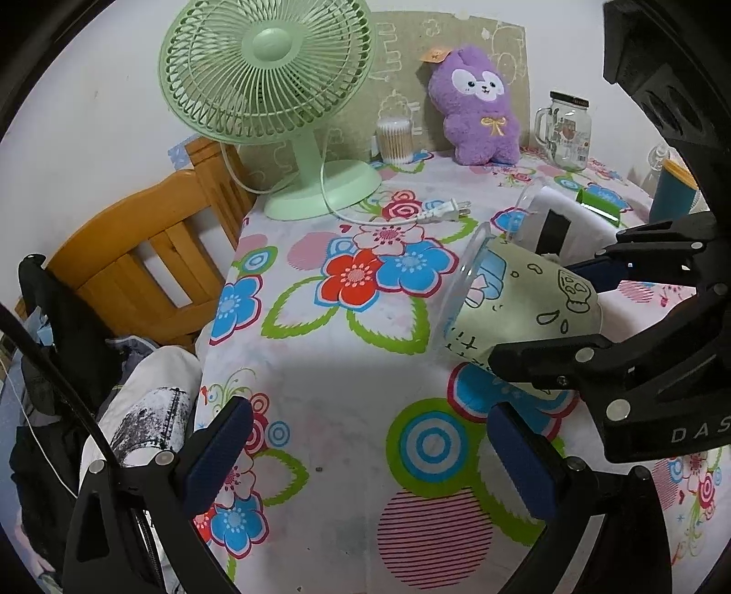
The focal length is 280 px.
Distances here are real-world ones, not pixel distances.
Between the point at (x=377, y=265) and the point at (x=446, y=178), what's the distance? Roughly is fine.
21 centimetres
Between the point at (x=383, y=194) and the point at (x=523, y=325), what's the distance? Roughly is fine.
29 centimetres
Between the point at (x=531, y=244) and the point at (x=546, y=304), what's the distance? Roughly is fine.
10 centimetres
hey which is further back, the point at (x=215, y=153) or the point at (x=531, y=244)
the point at (x=215, y=153)
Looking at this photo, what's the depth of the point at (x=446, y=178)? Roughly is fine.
35 centimetres
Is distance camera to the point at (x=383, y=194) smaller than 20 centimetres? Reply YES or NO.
NO
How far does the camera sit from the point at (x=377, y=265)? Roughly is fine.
24 centimetres
